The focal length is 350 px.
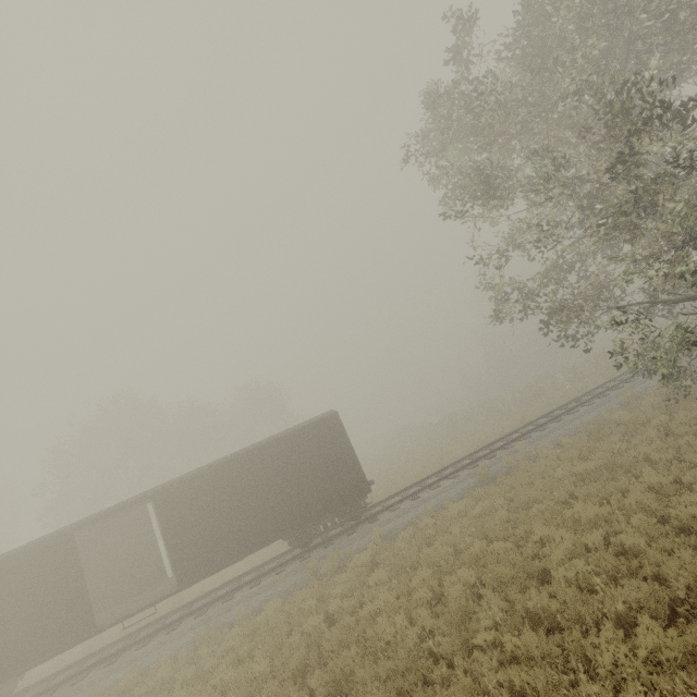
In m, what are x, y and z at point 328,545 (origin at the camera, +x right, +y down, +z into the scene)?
(-0.82, 7.97, 14.13)

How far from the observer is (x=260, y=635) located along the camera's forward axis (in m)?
10.1

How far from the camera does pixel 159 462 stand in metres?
33.7

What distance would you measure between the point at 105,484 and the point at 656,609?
1338 inches

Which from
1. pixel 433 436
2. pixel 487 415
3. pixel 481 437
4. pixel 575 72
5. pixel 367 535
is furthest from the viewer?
pixel 433 436

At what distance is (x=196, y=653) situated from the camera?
11.0 meters

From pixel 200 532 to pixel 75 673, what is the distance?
234 inches

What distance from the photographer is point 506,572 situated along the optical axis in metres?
7.54

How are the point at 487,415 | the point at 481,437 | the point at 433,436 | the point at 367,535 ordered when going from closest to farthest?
1. the point at 367,535
2. the point at 481,437
3. the point at 487,415
4. the point at 433,436

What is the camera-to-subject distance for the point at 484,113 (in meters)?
9.06

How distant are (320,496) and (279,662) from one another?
6.63m

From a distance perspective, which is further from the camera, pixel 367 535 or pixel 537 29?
pixel 367 535

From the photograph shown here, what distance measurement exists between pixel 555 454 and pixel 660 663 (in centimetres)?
981

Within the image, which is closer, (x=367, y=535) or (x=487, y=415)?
(x=367, y=535)

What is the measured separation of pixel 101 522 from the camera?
15609 mm

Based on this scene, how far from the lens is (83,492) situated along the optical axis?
30.7 m

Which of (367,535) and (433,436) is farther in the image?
(433,436)

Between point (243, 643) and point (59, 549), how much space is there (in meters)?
7.96

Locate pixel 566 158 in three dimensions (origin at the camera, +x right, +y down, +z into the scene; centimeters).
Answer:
(489, -425, 780)

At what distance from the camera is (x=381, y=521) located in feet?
47.1
